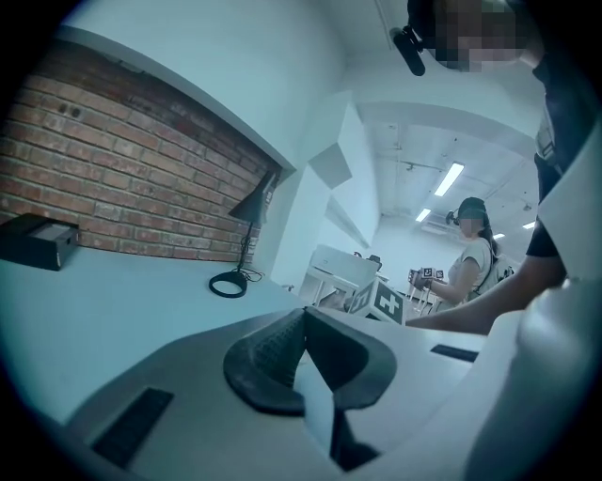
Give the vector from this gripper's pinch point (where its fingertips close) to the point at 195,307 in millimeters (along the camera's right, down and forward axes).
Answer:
(-314, 142, 213)

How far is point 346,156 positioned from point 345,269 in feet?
3.123

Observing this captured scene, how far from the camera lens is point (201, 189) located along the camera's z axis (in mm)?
552

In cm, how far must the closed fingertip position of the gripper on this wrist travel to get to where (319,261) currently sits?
133.8

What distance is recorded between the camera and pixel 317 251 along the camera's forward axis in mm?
1454

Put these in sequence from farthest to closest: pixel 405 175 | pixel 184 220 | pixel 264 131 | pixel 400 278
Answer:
pixel 400 278 > pixel 405 175 > pixel 264 131 > pixel 184 220

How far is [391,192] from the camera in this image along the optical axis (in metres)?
3.467

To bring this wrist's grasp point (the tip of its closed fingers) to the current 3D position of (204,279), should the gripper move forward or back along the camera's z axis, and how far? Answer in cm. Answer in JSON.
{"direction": "forward", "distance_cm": 37.7}

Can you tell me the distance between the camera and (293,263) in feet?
3.177

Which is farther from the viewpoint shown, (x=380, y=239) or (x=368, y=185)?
(x=380, y=239)

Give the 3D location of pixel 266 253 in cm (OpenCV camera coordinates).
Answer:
(-22.6, 8.8, 86.4)

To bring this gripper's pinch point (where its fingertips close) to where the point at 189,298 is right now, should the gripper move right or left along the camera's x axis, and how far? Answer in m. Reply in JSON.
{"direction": "left", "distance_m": 0.355}

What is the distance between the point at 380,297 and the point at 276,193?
2.874ft

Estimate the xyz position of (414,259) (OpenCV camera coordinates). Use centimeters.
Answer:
(388.3, 72.1, 418.4)

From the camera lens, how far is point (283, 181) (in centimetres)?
88.6

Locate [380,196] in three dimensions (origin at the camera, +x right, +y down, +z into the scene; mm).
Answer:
(2384, -1308, 3957)

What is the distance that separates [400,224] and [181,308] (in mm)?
5800

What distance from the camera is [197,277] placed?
474 millimetres

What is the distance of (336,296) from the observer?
2898 mm

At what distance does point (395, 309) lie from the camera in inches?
6.55

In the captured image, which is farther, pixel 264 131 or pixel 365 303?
pixel 264 131

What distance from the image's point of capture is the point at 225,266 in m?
0.691

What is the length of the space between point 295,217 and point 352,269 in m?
0.748

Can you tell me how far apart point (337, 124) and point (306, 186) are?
0.451 meters

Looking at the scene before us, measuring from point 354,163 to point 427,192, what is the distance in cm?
327.3

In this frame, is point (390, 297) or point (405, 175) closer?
point (390, 297)

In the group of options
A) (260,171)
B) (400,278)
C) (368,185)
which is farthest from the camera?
(400,278)
